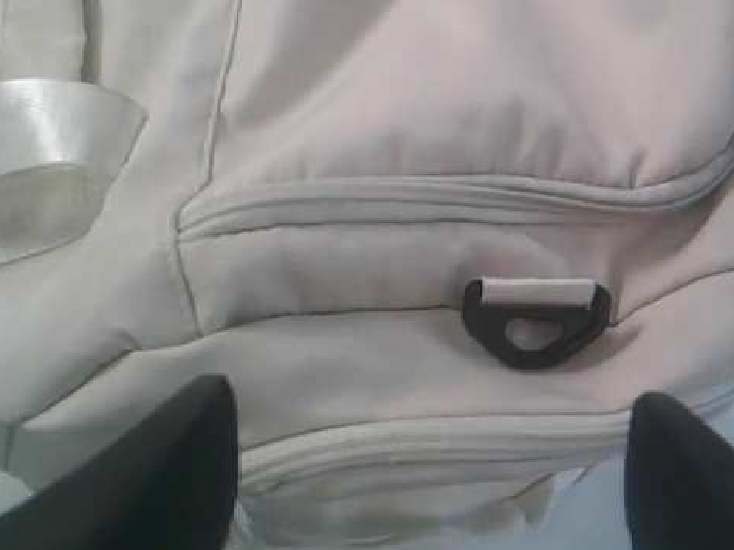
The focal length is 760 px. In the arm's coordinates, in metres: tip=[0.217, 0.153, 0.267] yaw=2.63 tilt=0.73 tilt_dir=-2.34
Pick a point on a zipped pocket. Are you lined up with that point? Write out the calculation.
Zipped pocket: pixel (471, 445)
Going straight down, the gripper lands at: (333, 475)
Error right in the image ≈ 0.042 m
Error up in the image ≈ 0.010 m
Image right, in the arm's axes = (cos(yaw), sin(yaw)) = (cos(2.63), sin(2.63)) = (-0.872, 0.490)
Image up, in the arm's axes = (-sin(yaw), cos(yaw)) = (-0.490, -0.872)
Move = error right × image right + error up × image up = 0.042 × (-0.872, 0.490) + 0.010 × (-0.490, -0.872) = (-0.042, 0.012) m
Goal = tip + move = (0.217, 0.153) + (-0.042, 0.012) = (0.175, 0.165) m
Distance to move = √((-0.042)² + 0.012²) = 0.044 m
Lined up (within 0.02 m)? 0.044 ≥ 0.02, so no
